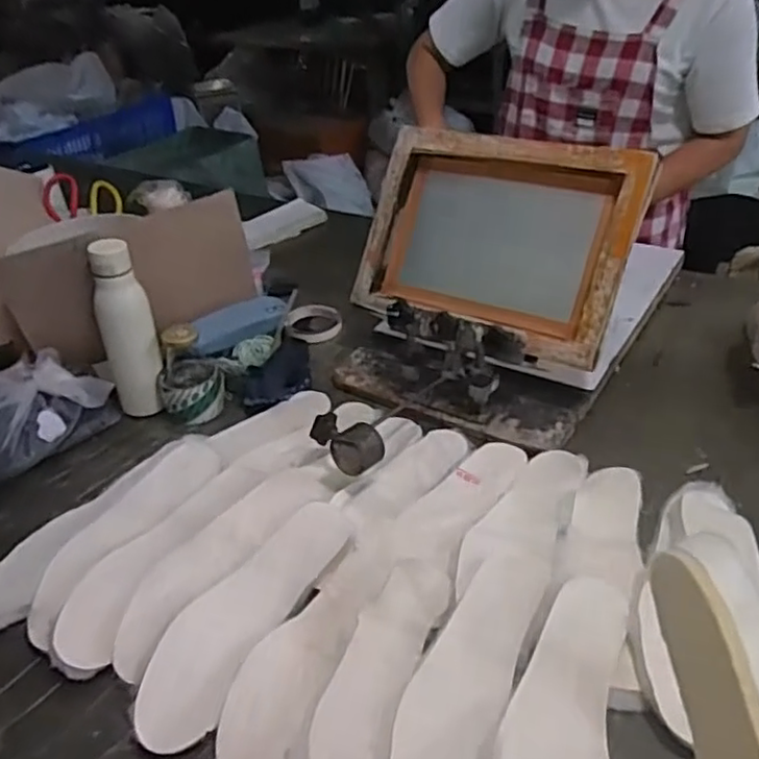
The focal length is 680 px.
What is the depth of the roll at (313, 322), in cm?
110.2
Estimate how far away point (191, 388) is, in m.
0.900
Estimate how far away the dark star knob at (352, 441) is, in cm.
74.3
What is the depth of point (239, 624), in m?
0.614
